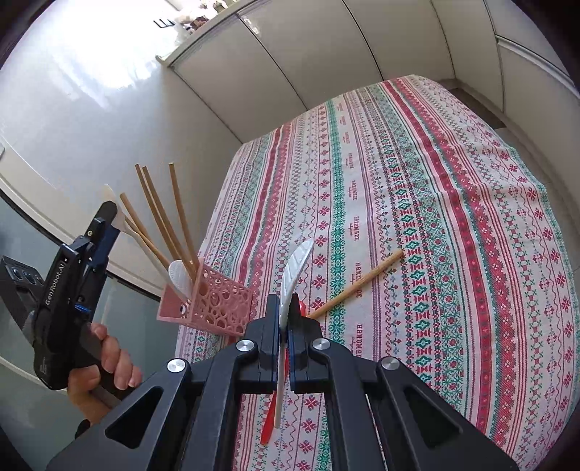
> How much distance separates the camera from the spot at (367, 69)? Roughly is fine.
about 70 cm
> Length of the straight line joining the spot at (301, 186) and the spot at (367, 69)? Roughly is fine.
about 81 cm
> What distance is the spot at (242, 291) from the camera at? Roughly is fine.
about 29 cm
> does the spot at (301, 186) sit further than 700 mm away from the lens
no
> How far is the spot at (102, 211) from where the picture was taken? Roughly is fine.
about 16 cm
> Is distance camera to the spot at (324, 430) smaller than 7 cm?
no
